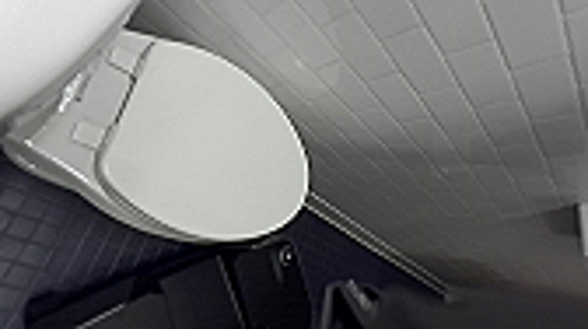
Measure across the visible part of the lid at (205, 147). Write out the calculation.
Real span ≈ 40.5 cm
Opposite edges: (127, 108), (302, 195)
Span in the image = √((302 - 127)² + (195 - 108)²) = 195 px
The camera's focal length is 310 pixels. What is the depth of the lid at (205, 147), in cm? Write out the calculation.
Depth = focal length · real span / span in the image = 310 · 40.5 / 195 = 64.4 cm
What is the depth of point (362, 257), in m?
1.750
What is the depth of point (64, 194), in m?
0.822
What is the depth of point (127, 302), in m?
0.670
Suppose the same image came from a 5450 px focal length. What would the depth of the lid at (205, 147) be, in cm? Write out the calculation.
Depth = focal length · real span / span in the image = 5450 · 40.5 / 195 = 1131.9 cm
